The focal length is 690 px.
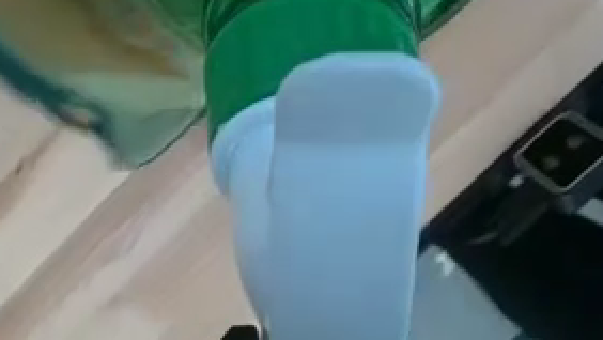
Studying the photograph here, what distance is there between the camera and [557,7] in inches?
16.37

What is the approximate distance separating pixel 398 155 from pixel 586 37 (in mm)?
413

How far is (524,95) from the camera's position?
1.446 ft

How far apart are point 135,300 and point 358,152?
34.2cm

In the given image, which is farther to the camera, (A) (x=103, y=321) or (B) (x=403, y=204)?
(A) (x=103, y=321)

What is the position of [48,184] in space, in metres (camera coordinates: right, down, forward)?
(-0.122, 0.007, 0.323)

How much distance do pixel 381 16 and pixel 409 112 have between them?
2.3 centimetres

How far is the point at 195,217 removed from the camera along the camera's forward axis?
0.372 meters

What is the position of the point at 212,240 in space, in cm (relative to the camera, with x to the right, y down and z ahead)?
(-5.1, 4.0, 38.5)

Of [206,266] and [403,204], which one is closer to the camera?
[403,204]

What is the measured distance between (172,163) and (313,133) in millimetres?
292

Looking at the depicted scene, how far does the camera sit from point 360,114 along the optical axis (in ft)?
0.210

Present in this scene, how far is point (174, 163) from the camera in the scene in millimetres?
349

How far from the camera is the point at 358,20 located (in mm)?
83

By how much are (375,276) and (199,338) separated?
1.213 feet

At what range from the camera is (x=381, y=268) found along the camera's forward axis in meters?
0.069

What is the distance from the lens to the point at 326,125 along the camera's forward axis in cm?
6.4

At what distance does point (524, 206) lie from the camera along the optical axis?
1.459ft

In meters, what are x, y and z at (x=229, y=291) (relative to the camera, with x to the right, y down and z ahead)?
(-0.044, 0.073, 0.410)
